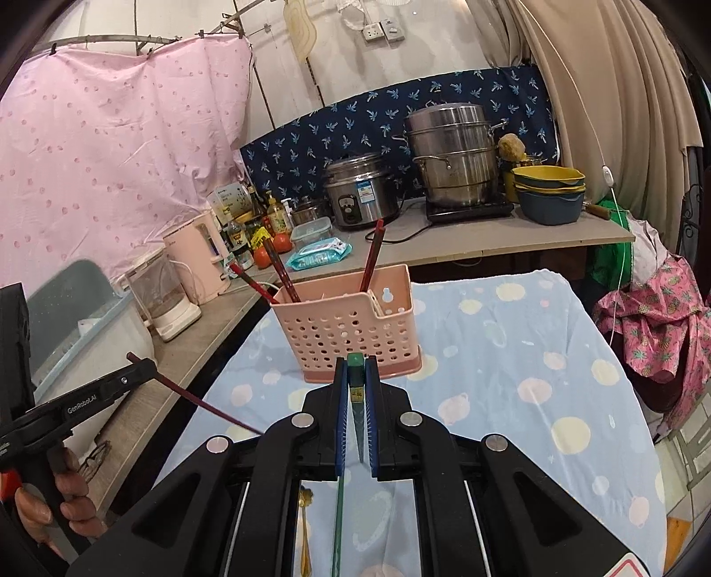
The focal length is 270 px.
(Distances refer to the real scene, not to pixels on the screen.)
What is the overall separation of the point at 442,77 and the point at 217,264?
1095 mm

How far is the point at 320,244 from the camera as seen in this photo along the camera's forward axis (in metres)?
0.832

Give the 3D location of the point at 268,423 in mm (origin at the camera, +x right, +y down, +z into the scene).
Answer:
(-131, 184, 362)

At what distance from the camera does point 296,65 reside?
3.120ft

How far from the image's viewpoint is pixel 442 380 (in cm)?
35.5

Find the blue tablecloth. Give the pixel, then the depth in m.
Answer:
(510, 345), 0.367 m

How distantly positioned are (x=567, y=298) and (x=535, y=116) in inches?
32.23

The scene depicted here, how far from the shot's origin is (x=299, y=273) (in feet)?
2.583

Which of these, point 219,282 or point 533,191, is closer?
point 533,191

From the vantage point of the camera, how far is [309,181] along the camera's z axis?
1215 millimetres

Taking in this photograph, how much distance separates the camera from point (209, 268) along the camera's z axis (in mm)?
730

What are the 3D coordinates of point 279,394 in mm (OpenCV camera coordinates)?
(-123, 152, 405)

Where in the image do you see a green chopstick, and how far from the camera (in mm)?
(355,367), 113 mm

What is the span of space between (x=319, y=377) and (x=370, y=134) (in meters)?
1.016

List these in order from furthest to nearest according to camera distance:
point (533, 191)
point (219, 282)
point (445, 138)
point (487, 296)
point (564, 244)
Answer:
point (219, 282), point (445, 138), point (533, 191), point (564, 244), point (487, 296)

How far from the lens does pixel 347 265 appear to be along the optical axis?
2.417 ft

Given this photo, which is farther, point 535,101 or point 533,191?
point 535,101

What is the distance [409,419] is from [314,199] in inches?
48.19

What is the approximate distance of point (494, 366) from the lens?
0.345m
